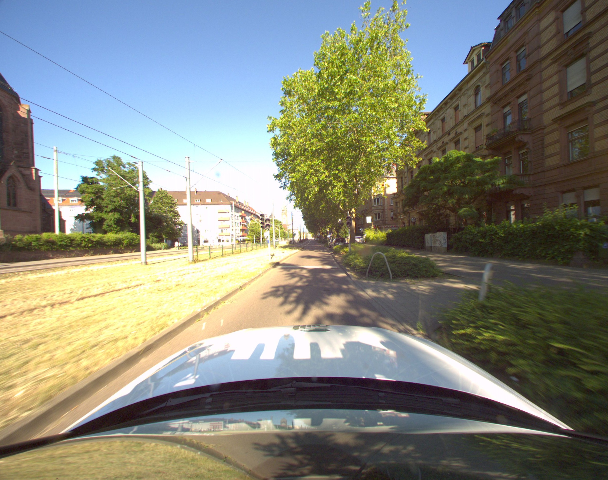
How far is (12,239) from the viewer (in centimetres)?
2304

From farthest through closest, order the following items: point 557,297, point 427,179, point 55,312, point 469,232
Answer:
point 427,179 → point 469,232 → point 55,312 → point 557,297

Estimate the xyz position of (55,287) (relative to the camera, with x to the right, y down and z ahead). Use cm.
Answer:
(-884, 171, 797)

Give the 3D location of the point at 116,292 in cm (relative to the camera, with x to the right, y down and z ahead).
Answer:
(-574, 160, 679)

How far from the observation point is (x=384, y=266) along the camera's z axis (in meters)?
8.64

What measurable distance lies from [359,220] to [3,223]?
71374mm

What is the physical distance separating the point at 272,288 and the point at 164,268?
29.7 feet

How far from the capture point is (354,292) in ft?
20.8

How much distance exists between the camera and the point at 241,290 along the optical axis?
6651mm

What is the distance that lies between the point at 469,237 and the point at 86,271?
71.6ft

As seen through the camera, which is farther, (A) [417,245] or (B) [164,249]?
(B) [164,249]

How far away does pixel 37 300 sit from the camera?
6251mm

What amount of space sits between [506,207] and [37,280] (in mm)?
29093

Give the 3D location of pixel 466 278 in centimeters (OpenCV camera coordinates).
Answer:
(523, 129, 751)

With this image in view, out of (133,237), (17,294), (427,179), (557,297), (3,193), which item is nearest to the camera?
(557,297)

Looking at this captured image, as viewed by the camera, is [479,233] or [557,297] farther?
[479,233]

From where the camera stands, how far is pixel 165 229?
51.3 metres

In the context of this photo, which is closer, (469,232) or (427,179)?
(469,232)

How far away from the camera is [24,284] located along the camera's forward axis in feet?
29.5

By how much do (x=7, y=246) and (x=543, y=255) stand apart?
41.5 metres

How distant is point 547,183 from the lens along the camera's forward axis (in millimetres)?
15062

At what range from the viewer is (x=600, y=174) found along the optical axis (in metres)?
12.3

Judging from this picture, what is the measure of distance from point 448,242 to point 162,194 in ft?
232
